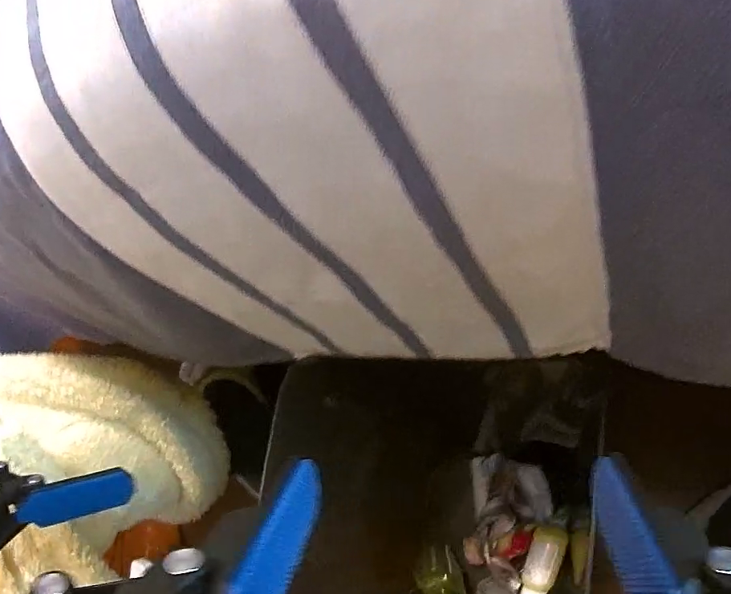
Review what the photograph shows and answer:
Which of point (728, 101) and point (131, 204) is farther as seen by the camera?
point (131, 204)

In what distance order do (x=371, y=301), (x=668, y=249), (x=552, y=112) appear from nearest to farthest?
1. (x=552, y=112)
2. (x=668, y=249)
3. (x=371, y=301)

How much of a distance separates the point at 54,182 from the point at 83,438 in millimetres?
228

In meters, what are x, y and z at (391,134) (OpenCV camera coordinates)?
(0.005, -0.038, 0.113)

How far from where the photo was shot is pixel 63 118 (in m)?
0.137

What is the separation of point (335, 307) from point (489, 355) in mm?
83

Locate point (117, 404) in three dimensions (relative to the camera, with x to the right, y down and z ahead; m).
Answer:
(-0.198, 0.078, 0.348)

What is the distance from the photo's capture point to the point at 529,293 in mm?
172

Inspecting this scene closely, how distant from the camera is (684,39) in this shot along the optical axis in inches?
2.54

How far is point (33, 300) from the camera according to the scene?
0.332m

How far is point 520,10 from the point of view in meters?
0.074

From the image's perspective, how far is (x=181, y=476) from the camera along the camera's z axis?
0.385 metres

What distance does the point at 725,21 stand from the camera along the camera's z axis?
0.058 m

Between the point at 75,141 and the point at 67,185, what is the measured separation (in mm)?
29

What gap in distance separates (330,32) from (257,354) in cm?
25.6

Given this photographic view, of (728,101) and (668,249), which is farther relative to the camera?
(668,249)

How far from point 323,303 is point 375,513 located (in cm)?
24.8

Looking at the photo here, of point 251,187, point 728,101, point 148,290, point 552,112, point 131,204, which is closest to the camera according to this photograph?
point 728,101

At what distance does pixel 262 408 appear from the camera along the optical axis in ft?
1.771

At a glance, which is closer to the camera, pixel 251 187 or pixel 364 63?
pixel 364 63

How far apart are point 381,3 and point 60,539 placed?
0.329m

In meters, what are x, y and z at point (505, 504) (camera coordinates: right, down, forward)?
(0.120, 0.184, 0.398)

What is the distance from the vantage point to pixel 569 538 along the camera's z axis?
360mm
